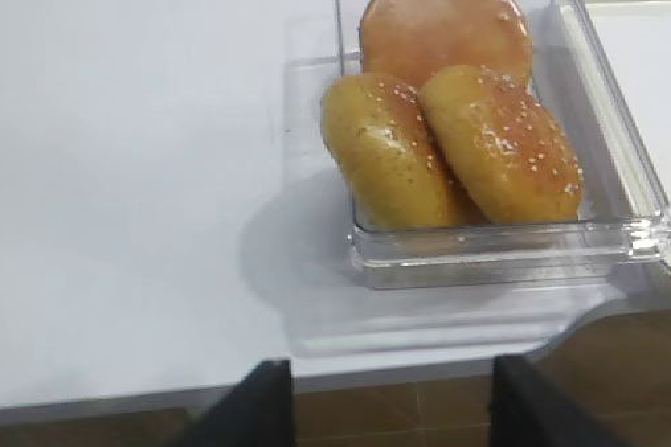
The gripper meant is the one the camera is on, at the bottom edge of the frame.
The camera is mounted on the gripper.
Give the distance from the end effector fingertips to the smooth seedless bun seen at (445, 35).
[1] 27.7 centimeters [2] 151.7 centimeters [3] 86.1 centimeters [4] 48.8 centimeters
[1] 27.7 centimeters
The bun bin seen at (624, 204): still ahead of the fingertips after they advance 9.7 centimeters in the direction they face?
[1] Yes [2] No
[1] Yes
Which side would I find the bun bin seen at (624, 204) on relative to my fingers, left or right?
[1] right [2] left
[1] right
